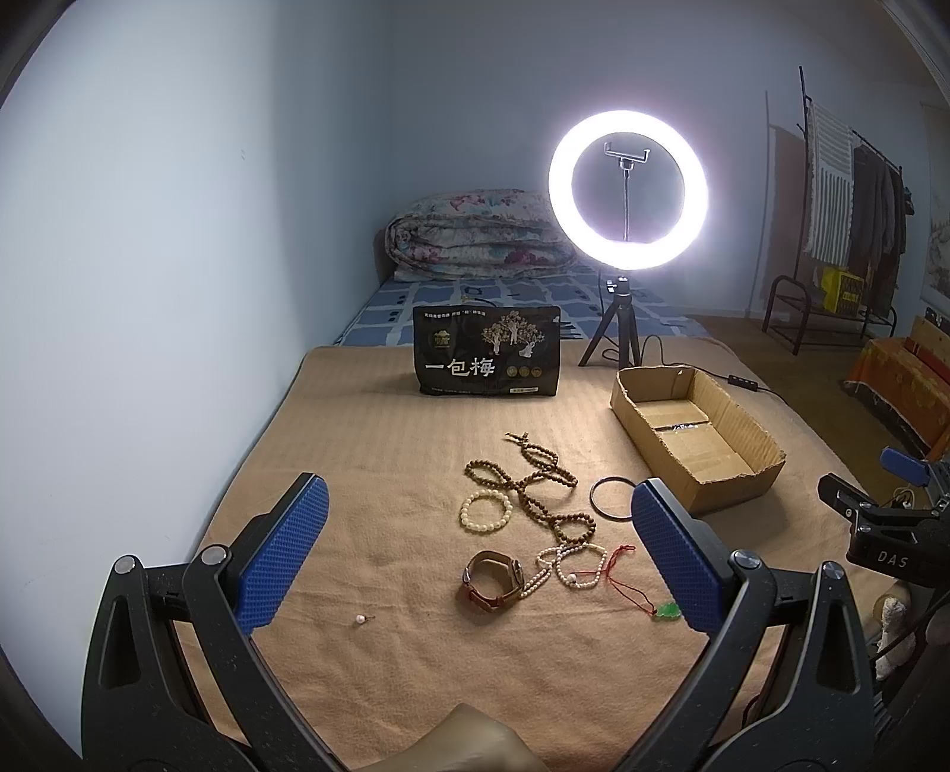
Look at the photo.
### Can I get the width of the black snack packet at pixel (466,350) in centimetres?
14.5 centimeters

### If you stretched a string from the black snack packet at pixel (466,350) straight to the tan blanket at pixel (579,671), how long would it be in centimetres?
47.4 centimeters

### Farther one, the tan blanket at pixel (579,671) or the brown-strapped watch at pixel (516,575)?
the brown-strapped watch

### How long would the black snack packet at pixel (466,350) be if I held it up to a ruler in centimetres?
23.5 centimeters

